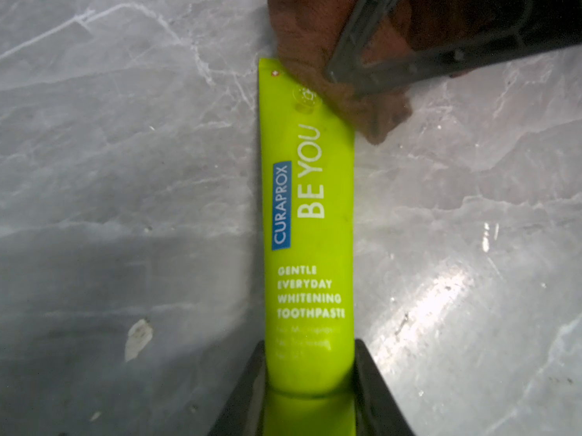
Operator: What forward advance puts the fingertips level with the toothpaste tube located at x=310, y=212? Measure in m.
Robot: around 0.019 meters
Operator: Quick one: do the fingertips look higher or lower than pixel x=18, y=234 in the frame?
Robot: lower
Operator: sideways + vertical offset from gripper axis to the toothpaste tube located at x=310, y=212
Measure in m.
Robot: left: 0.002 meters / up: 0.044 meters
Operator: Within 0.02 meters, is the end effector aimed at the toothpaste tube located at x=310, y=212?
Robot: no
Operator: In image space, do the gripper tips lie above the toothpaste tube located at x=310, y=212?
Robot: no
